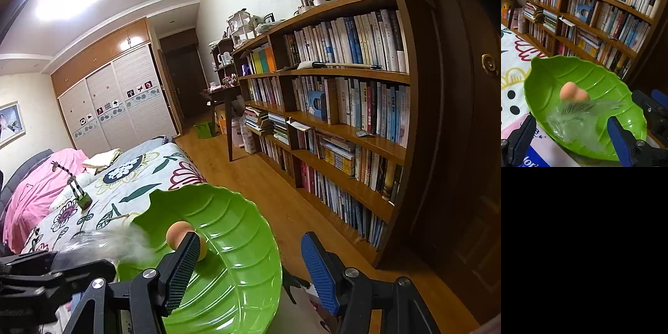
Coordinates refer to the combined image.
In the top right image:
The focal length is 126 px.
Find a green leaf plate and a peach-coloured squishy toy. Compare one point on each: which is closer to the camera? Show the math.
Green leaf plate: at (550, 76), depth ≈ 24.6 cm
Peach-coloured squishy toy: at (574, 93), depth ≈ 21.3 cm
Comparison: 21.3 < 24.6
Closer: peach-coloured squishy toy
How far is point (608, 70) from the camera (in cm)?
94.6
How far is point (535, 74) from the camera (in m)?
0.219
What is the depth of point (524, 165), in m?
0.108
